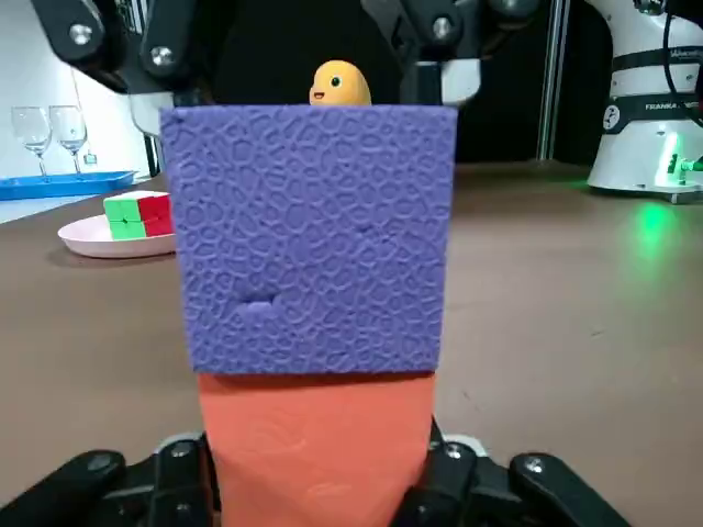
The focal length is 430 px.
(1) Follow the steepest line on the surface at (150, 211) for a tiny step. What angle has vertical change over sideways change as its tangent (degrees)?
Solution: around 83°
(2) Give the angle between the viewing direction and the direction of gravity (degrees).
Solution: around 72°
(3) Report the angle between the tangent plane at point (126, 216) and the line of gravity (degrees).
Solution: around 6°
